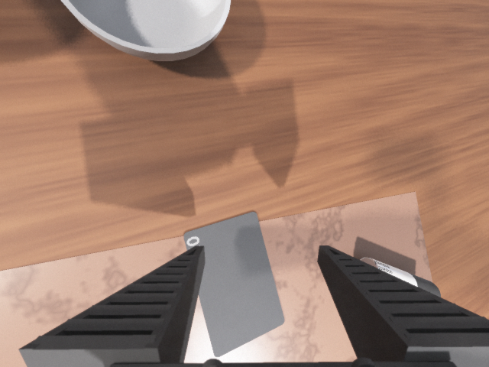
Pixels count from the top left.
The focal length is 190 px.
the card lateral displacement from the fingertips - 0.6 inches left
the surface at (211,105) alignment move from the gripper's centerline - 1.3 inches left, 3.3 inches up
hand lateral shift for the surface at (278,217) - 0.7 inches right
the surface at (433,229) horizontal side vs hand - right
